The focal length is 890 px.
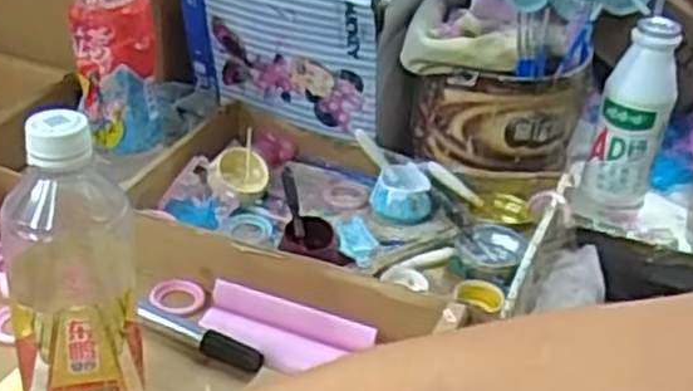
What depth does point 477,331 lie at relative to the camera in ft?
1.226

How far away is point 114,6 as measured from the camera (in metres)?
0.624

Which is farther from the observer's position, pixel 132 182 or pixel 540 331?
pixel 132 182

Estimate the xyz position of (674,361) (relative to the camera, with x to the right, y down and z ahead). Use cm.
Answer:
(10.2, 5.2, 29.0)

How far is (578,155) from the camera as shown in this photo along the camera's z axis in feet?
2.644

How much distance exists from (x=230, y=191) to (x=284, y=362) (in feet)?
0.536

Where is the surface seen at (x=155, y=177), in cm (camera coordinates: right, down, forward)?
(-14.7, -1.4, 67.6)

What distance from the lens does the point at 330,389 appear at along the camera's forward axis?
1.229 ft

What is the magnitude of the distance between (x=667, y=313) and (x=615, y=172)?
0.429 m

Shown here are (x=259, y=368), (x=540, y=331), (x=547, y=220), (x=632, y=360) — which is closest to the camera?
(x=632, y=360)

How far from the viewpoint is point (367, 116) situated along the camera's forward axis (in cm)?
71.4

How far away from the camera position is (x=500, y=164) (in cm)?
70.5

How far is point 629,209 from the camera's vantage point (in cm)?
74.3

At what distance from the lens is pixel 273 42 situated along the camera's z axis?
0.703 meters

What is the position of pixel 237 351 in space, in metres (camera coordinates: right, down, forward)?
(-0.067, 0.096, 0.547)

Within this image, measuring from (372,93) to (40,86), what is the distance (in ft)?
0.983

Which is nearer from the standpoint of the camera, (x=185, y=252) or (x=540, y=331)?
(x=540, y=331)

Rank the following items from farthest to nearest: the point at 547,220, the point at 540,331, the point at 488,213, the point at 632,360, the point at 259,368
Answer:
the point at 488,213, the point at 547,220, the point at 259,368, the point at 540,331, the point at 632,360

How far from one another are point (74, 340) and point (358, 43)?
0.331m

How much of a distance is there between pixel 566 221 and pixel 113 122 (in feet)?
1.097

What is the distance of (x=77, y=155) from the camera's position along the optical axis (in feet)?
1.361

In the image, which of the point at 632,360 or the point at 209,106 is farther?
the point at 209,106

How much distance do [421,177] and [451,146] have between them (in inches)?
1.37
